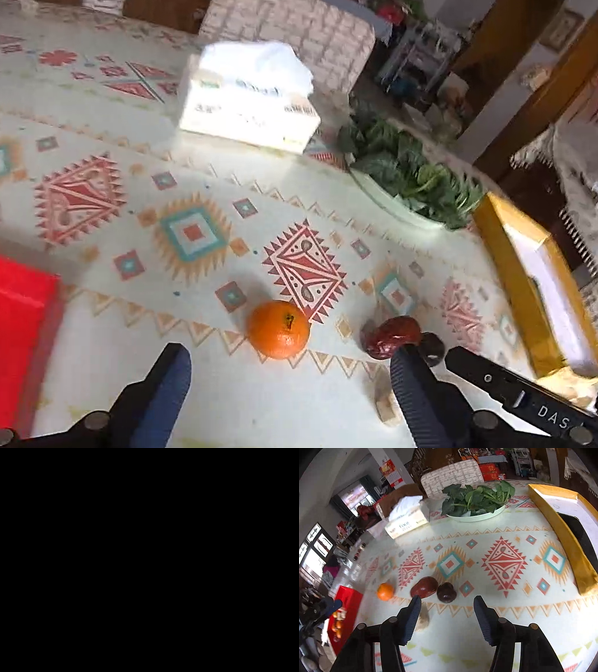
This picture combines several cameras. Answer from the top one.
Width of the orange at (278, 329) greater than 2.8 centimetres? Yes.
